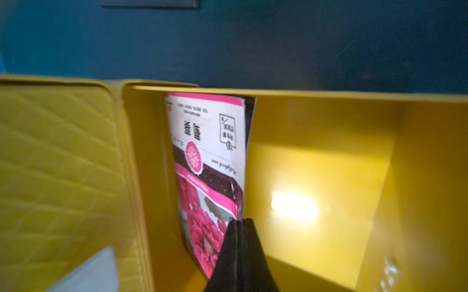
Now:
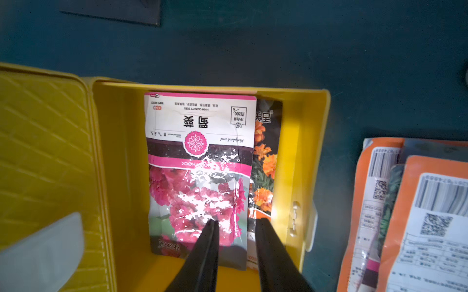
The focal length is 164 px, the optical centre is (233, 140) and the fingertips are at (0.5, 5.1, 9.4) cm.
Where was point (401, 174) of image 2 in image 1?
out of view
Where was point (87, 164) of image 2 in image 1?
[120, 186]
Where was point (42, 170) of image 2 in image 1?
[68, 202]
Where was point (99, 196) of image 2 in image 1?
[134, 219]
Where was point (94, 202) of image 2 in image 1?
[128, 227]
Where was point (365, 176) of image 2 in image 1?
out of view
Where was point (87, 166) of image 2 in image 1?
[119, 189]
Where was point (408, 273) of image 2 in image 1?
out of view
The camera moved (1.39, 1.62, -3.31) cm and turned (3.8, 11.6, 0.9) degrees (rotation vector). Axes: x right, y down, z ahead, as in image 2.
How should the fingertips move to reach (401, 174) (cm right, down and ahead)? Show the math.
Match in image 1: out of view, so can't triangulate
Estimated depth: about 12.6 cm
Right of the camera = (x - centre x) * depth / focal length = (401 - 233) * 12.6 / 164 = 12.9 cm
Down from the camera = (y - centre y) * depth / focal length = (174 - 140) * 12.6 / 164 = 2.6 cm
From the fingertips = (right, down, depth) - fingertips = (12.9, 2.6, 12.6) - (0.5, 5.1, 9.4) = (12.4, -2.5, 3.2) cm
Between the fingers? no
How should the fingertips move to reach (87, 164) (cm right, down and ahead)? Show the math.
Match in image 1: (120, 186)
Lens distortion: small
Corrected for the turn = (120, 186) rotated by (-3.8, -11.6, -0.9) degrees = (59, 211)
Shift in y = 211 - 164 = 47 px
Pixels from centre = 211 - 140 = 71 px
Depth = (focal length * move down - pixels from centre * move ahead) / shift = (164 * 1.62 - 71 * (-3.31)) / 47 = (265.68 - (-235.01)) / 47 = 500.69 / 47 = 10.7 cm
Right of the camera = (x - centre x) * depth / focal length = (87 - 233) * 10.7 / 164 = -9.5 cm
Down from the camera = (y - centre y) * depth / focal length = (164 - 140) * 10.7 / 164 = 1.6 cm
From the fingertips = (right, down, depth) - fingertips = (-9.5, 1.6, 10.7) - (0.5, 5.1, 9.4) = (-10.0, -3.5, 1.3) cm
Between the fingers? no
